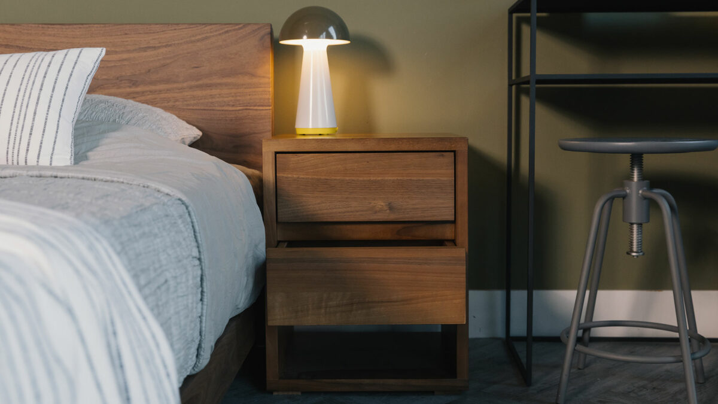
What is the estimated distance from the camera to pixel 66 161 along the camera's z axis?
1.19m

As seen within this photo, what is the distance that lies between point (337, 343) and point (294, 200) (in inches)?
21.0

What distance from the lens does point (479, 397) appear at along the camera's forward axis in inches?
56.3

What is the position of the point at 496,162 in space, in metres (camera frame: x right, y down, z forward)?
(0.41, -0.12, 1.85)

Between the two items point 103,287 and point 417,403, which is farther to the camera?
point 417,403

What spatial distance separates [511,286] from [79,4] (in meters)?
1.50

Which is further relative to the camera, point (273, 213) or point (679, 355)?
point (679, 355)

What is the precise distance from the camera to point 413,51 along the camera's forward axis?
182 cm

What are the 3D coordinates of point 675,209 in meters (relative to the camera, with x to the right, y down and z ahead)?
(0.72, 0.02, 1.42)

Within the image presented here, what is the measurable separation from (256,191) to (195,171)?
382 mm

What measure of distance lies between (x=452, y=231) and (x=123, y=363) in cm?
97

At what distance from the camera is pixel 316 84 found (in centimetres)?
166

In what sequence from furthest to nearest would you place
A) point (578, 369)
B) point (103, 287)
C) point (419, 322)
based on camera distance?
point (578, 369)
point (419, 322)
point (103, 287)

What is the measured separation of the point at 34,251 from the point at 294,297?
76 centimetres

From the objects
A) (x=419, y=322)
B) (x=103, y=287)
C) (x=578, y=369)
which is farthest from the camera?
(x=578, y=369)

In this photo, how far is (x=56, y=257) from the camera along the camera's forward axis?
1.95ft

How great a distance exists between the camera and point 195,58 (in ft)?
5.75

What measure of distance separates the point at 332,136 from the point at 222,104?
1.38 ft

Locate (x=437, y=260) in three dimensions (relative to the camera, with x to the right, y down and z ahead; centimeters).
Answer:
(16, 12, 131)

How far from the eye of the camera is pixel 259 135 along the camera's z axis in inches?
69.8

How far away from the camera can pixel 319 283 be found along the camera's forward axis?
132 cm

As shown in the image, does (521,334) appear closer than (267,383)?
No

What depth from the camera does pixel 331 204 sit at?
1.41 metres
